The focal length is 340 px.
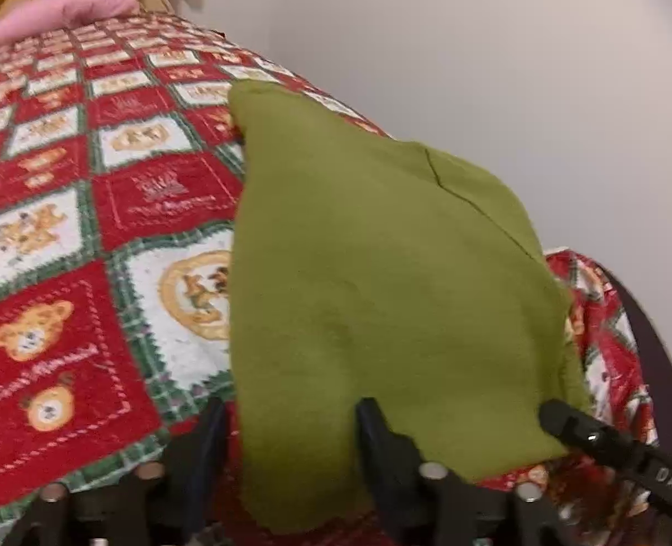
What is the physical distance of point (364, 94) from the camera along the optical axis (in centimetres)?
133.8

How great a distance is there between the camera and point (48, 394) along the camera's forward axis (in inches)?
3.51

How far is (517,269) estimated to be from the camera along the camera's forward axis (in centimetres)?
17.5

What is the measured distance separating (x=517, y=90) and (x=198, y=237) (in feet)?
3.71

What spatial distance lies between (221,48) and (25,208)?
1.584 feet

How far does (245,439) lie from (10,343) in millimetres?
117

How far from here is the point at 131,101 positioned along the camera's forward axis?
0.26m

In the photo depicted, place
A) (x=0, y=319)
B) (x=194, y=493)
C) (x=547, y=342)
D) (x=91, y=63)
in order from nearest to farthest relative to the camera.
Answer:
(x=194, y=493)
(x=0, y=319)
(x=547, y=342)
(x=91, y=63)

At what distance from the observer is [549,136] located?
0.85 metres

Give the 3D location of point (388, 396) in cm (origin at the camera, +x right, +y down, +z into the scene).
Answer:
(2.1, 4.6, 12.0)

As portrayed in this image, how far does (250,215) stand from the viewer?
13.8 cm

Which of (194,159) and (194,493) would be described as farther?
(194,159)

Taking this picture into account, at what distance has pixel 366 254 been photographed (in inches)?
5.54

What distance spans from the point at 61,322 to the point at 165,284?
0.05 m

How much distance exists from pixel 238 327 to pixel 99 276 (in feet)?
0.27

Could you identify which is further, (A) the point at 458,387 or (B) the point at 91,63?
(B) the point at 91,63

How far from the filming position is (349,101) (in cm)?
141.2

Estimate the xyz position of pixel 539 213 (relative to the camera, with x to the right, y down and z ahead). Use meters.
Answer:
(0.684, -0.219, 0.972)

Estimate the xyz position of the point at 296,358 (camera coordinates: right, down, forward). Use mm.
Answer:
(-13, 27, 106)

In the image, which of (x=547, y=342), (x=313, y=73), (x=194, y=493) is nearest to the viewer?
(x=194, y=493)

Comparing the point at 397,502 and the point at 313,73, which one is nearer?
the point at 397,502

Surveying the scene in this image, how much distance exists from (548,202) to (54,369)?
119.8 centimetres

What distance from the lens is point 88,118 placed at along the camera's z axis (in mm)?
224
